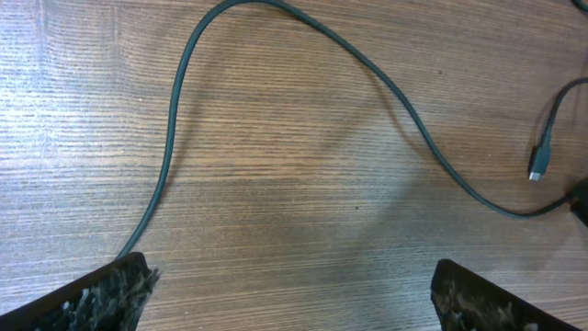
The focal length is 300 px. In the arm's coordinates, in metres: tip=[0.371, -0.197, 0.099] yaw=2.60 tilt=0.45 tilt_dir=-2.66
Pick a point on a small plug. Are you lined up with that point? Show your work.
Small plug: at (542, 151)
Going straight down, the gripper lands at: (252, 203)
Gap right in the picture ≈ 0.254 m
Gap up in the picture ≈ 0.037 m
Picture right, in the arm's axes = (cos(yaw), sin(yaw)) = (cos(2.60), sin(2.60)) = (-0.857, 0.516)
Picture up, in the arm's axes = (-sin(yaw), cos(yaw)) = (-0.516, -0.857)
Move = gap right · picture right + gap up · picture up = 0.254 · (-0.857, 0.516) + 0.037 · (-0.516, -0.857) = (-0.237, 0.099) m
New position = tip + move = (0.371, -0.197) + (-0.237, 0.099) = (0.134, -0.098) m
Length of the move = √((-0.237)² + 0.099²) = 0.257 m
Lined up (within 0.02 m)? 0.257 ≥ 0.02, so no
